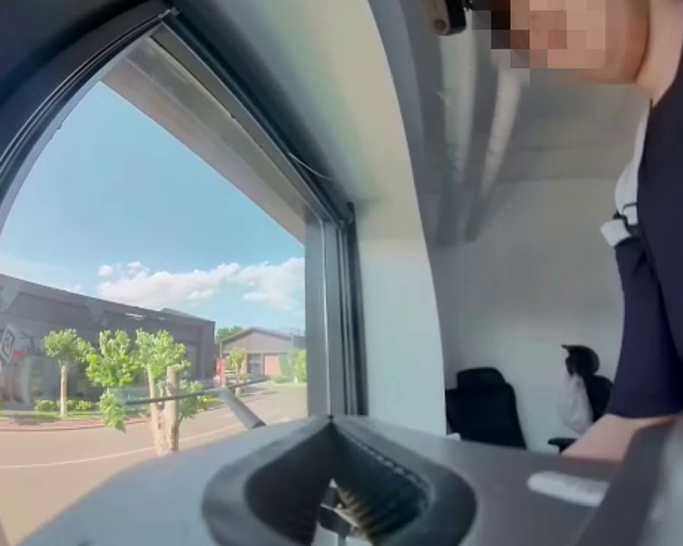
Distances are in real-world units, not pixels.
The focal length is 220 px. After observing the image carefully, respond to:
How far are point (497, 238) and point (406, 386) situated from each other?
1.368 meters

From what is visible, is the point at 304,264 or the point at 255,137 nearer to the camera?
the point at 255,137

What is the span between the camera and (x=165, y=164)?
0.369 meters

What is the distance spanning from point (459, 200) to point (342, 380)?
110.7 centimetres

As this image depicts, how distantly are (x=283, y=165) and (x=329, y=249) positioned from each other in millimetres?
340

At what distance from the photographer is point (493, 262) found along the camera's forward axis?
4.686ft

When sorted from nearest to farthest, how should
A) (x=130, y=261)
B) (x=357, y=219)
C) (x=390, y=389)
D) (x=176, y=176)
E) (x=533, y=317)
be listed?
(x=130, y=261) → (x=176, y=176) → (x=390, y=389) → (x=357, y=219) → (x=533, y=317)

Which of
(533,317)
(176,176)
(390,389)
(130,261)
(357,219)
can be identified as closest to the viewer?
(130,261)

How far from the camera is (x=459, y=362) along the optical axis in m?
1.291

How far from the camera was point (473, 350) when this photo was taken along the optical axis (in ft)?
4.226

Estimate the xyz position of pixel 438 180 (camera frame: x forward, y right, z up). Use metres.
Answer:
(1.051, 0.470, 0.457)

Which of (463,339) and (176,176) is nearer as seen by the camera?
(176,176)

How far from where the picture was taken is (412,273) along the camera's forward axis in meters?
0.741

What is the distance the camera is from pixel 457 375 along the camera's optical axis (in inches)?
44.77

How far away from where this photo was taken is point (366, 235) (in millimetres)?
846

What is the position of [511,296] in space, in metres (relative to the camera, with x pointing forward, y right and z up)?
(1.318, 1.128, -0.126)

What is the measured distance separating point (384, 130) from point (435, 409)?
81.4cm

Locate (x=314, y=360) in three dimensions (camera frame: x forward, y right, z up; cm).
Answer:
(69.7, -8.6, -28.8)

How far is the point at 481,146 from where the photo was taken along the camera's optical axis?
0.831m

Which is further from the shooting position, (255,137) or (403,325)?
(403,325)

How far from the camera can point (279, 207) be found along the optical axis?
719 mm

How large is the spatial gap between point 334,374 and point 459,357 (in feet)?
3.387

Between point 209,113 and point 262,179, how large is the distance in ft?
0.765
